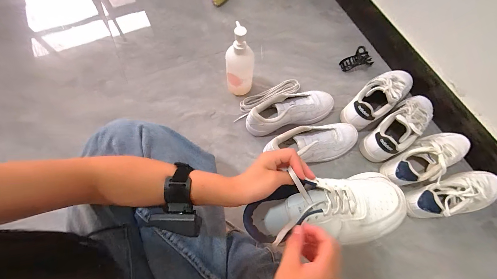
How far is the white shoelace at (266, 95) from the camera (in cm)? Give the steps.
Edges: (234, 120), (299, 88)
Actual size ~ 21.8 cm
Size in the image = sqrt((299 - 234)**2 + (120 - 88)**2) = 72 px
Focal length ~ 220 px
Depth = focal length * actual size / size in the image = 220 * 21.8 / 72 = 66.6 cm
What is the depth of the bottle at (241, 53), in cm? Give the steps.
Edges: (237, 20), (237, 95)
Actual size ~ 19.8 cm
Size in the image = 95 - 20 = 75 px
Depth = focal length * actual size / size in the image = 220 * 19.8 / 75 = 58.1 cm
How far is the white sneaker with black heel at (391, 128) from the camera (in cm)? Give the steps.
Edges: (368, 160), (429, 100)
Actual size ~ 23.4 cm
Size in the image = sqrt((429 - 368)**2 + (160 - 100)**2) = 86 px
Depth = focal length * actual size / size in the image = 220 * 23.4 / 86 = 59.9 cm
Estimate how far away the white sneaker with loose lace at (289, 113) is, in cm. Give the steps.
Edges: (245, 122), (333, 100)
Actual size ~ 25.0 cm
Size in the image = sqrt((333 - 245)**2 + (122 - 100)**2) = 91 px
Depth = focal length * actual size / size in the image = 220 * 25.0 / 91 = 60.4 cm
